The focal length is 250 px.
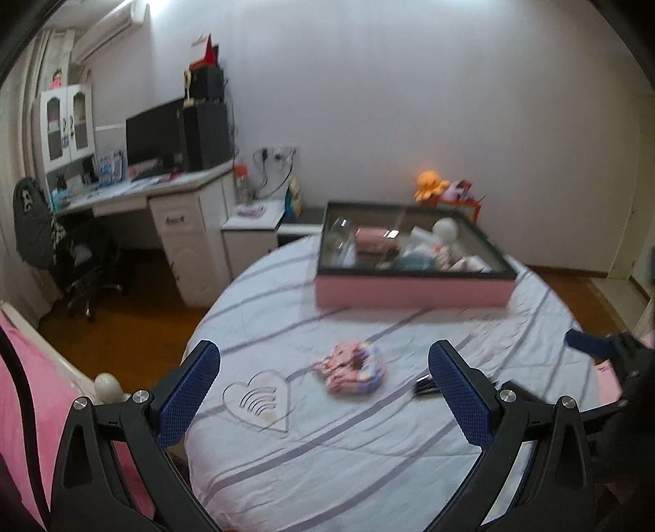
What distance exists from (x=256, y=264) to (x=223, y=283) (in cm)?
98.4

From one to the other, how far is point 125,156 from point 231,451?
2121mm

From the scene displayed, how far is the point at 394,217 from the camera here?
0.468 m

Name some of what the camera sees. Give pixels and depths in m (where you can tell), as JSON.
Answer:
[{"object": "round bench", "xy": [369, 471], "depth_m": 0.141}, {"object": "patterned ring", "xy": [352, 368]}, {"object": "pink-sided tray", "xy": [414, 293], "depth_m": 0.287}]

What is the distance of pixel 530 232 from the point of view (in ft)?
4.619

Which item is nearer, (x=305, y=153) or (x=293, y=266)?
(x=293, y=266)

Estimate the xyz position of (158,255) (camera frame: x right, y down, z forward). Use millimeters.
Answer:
(-1395, -124, 1834)

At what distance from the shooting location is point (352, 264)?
0.322m

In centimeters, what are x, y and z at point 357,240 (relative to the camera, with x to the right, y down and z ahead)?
(4.2, -3.5, 29.7)

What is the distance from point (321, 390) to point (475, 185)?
1.603 meters

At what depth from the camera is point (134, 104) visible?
3.711 feet

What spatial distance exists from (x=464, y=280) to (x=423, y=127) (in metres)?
1.280

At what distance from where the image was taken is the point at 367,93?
3.641 feet

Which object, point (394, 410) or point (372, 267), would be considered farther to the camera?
point (372, 267)

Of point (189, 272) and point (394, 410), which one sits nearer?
point (394, 410)

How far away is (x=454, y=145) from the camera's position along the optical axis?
120.3 centimetres

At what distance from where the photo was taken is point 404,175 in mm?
1344

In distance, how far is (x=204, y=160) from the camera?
3.504 ft
